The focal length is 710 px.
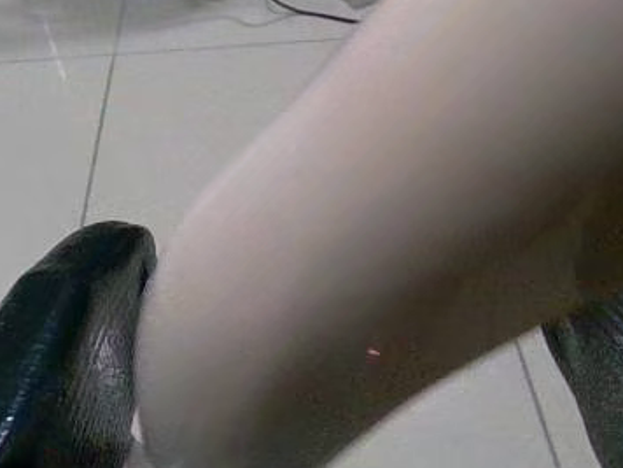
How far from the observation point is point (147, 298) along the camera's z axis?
7.5 centimetres

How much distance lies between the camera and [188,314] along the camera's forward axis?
67 mm

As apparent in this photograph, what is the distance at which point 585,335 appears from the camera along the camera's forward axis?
8.3 centimetres

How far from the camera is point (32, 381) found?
6.2 cm

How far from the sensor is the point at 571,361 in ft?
0.297

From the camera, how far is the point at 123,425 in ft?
0.258

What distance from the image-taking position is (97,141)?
1.098 meters

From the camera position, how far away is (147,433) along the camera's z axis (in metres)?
0.075
